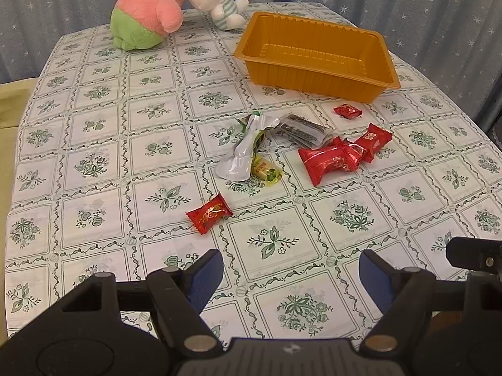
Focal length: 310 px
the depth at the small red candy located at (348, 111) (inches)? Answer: around 18.9 in
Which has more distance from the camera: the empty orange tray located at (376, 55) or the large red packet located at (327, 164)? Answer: the empty orange tray
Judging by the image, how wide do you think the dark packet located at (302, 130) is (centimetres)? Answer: around 3.8 cm
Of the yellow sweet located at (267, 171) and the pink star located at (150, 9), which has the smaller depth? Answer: the yellow sweet
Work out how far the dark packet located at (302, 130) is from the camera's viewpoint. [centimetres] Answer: around 41.8 cm
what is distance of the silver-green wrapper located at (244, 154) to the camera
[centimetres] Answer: around 38.2 cm
